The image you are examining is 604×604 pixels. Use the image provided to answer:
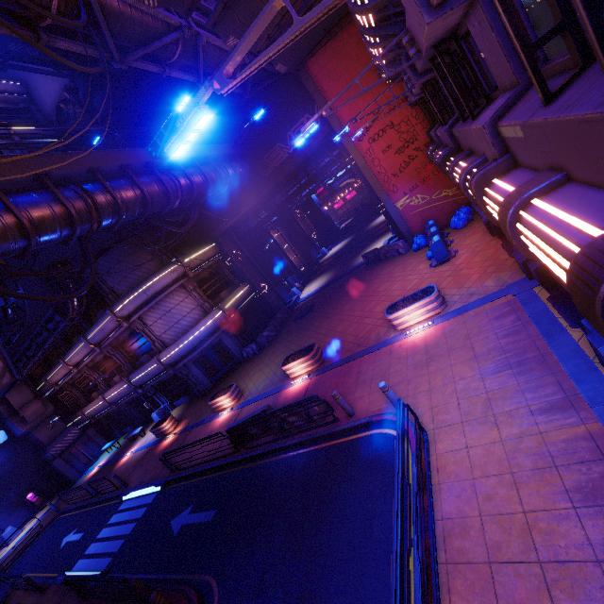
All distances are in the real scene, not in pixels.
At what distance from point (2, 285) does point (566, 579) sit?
18.4 meters

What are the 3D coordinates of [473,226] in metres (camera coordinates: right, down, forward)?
(9.31, -4.13, 16.42)

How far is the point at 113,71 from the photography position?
1731 cm

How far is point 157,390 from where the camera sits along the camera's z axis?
25.7 metres

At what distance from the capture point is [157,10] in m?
9.80

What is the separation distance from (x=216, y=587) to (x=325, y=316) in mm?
14341

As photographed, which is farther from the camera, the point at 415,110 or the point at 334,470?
the point at 415,110

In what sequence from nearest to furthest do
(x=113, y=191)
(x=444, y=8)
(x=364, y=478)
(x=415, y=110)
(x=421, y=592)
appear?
1. (x=444, y=8)
2. (x=421, y=592)
3. (x=364, y=478)
4. (x=113, y=191)
5. (x=415, y=110)

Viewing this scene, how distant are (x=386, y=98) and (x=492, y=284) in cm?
1232

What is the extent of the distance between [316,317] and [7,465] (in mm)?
32145

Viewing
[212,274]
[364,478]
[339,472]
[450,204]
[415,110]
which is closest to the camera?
[364,478]

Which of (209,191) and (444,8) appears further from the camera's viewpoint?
(209,191)

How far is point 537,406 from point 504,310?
387 cm

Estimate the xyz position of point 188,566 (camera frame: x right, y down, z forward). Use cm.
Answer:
(-357, 831, 948)

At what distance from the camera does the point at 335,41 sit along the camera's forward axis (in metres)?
16.2

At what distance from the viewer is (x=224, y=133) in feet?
73.1

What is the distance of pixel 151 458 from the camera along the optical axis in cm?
1961

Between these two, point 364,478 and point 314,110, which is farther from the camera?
point 314,110

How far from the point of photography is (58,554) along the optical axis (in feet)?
55.9

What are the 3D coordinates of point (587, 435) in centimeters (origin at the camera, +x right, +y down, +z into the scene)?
(505, 236, 534)

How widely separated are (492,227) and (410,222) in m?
6.33

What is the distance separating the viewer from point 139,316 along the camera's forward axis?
22.1m

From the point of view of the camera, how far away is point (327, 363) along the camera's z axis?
14.3m
